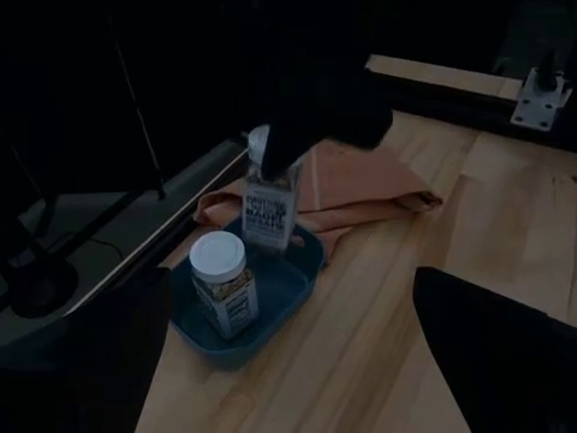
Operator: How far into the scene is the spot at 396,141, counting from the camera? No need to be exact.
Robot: The spot at 396,141 sits about 60 centimetres away.
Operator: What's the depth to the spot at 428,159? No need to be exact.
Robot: Depth: 57 centimetres.
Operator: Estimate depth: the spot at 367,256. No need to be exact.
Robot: 44 centimetres or so.
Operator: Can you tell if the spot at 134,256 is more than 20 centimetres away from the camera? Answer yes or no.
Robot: yes
